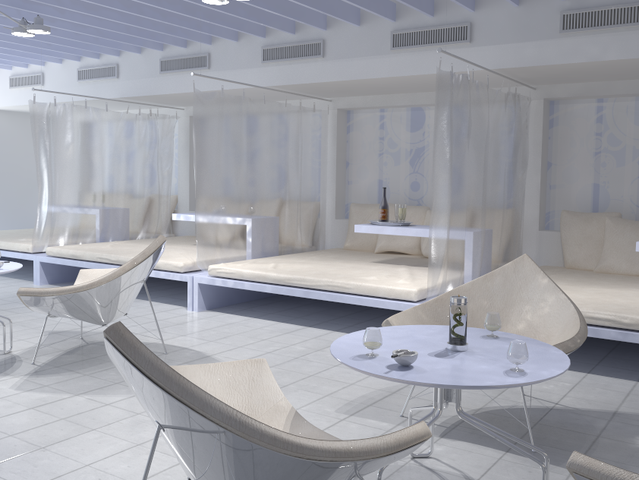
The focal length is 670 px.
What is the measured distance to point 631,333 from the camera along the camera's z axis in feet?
12.2

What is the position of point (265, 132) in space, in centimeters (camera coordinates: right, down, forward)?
(-50, -101, 634)

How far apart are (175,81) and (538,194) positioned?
3.86 meters

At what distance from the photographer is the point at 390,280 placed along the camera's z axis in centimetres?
489

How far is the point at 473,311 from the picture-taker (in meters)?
3.46

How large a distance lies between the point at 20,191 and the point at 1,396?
22.9 feet

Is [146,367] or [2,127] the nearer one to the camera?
[146,367]

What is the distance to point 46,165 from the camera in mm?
6935

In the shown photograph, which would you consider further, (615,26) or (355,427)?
(615,26)

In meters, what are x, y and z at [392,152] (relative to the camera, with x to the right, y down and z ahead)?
(0.77, -0.92, 7.03)

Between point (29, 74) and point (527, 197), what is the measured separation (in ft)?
20.6

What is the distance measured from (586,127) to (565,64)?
4.06ft

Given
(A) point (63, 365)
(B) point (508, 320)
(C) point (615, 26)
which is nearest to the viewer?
(B) point (508, 320)

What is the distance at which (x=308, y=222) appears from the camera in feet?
23.0

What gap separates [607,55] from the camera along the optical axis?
183 inches

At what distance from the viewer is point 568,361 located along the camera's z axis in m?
2.22

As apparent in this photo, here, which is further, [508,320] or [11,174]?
[11,174]

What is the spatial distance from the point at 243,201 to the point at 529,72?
2.71 m

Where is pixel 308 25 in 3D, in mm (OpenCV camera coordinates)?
(-95, -1859, 5803)

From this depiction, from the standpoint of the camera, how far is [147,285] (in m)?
7.05

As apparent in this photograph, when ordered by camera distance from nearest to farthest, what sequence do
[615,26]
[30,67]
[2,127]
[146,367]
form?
[146,367] → [615,26] → [30,67] → [2,127]

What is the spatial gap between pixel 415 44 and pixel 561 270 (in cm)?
224

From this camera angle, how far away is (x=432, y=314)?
3453mm
